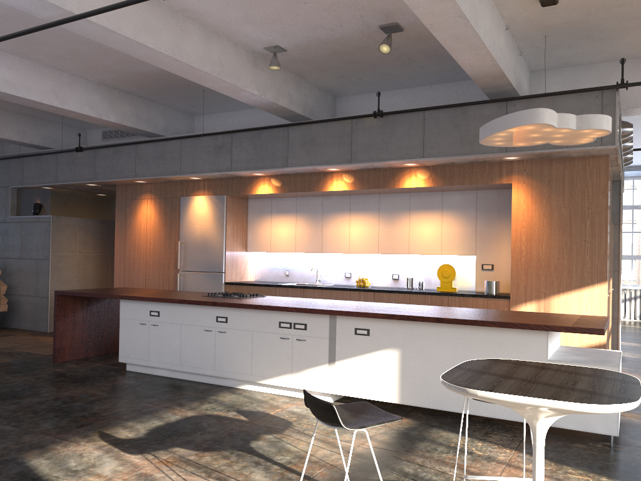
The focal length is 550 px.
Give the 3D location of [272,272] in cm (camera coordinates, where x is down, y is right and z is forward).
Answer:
(34, -121, 942)

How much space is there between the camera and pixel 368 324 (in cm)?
539

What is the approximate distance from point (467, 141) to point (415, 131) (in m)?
0.69

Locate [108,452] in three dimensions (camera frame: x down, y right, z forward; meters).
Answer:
(1.48, -1.74, 4.11)

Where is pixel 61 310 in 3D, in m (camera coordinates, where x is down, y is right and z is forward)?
(0.77, -3.79, 7.43)

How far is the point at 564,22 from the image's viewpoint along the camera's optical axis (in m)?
5.76

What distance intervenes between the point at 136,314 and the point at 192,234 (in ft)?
8.28

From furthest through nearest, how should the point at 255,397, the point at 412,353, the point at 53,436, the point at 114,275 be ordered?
the point at 114,275
the point at 255,397
the point at 412,353
the point at 53,436

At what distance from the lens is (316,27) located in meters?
6.01

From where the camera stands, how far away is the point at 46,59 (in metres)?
7.20

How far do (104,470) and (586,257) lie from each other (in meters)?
5.37

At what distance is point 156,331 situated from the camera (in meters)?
6.69

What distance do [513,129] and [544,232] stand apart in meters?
2.10

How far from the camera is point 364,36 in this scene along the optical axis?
20.4 ft

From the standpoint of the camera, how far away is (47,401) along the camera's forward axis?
549 cm

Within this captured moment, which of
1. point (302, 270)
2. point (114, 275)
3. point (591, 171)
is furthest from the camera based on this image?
point (114, 275)

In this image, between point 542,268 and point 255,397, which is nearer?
point 255,397

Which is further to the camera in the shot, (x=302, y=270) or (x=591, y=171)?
(x=302, y=270)

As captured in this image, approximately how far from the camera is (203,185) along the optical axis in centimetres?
914

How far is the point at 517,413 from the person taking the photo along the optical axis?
186 inches

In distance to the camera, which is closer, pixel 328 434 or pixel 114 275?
pixel 328 434

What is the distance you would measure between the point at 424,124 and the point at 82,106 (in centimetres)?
489

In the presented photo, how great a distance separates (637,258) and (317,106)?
1042 cm
